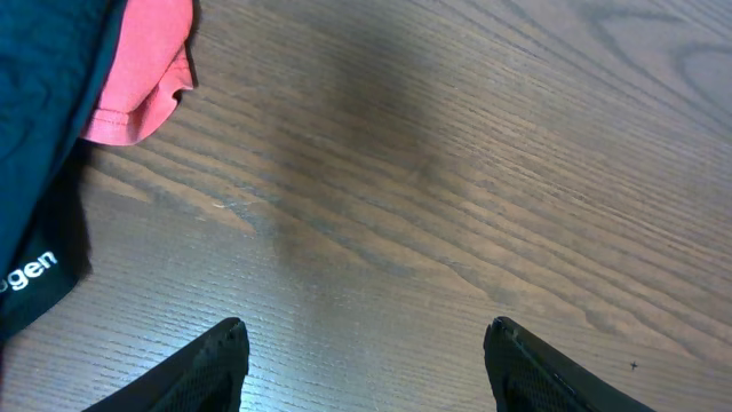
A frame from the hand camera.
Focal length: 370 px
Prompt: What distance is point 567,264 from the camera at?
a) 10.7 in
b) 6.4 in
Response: a) 10.7 in

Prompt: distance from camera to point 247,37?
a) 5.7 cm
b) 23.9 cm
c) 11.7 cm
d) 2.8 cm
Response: b) 23.9 cm

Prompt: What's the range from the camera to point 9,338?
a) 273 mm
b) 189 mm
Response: b) 189 mm

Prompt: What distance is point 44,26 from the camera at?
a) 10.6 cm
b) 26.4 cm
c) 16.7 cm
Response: c) 16.7 cm

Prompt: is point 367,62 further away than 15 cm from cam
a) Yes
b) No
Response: a) Yes

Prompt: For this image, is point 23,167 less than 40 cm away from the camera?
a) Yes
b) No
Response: a) Yes

